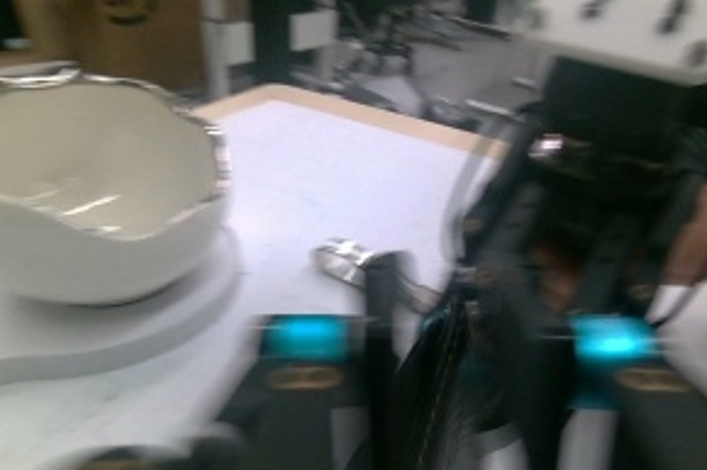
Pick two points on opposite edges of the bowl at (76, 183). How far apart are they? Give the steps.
Physical size ~ 12.3 cm
Edges: (71, 66), (71, 303)
Size in the image = 303 - 66 = 237 px
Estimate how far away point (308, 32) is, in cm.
236.6
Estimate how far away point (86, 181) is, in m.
0.317
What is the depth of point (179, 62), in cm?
235.2
